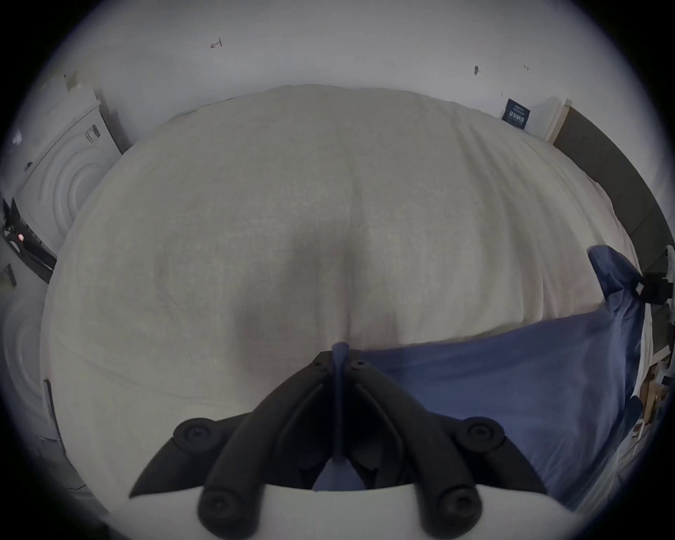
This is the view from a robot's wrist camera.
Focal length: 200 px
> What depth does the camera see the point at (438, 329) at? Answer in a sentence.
The image puts the point at (438, 329) at a depth of 11.4 centimetres.
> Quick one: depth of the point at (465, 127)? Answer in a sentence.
From the viewpoint of this photo, the point at (465, 127) is 29.6 centimetres away.
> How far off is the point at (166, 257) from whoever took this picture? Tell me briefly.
The depth at the point at (166, 257) is 14.0 centimetres.
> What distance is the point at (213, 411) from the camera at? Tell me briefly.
The point at (213, 411) sits 8.9 centimetres from the camera.
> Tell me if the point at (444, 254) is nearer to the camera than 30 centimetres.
Yes
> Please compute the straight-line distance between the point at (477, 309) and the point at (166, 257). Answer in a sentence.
Between the point at (477, 309) and the point at (166, 257), the distance is 26.2 centimetres.
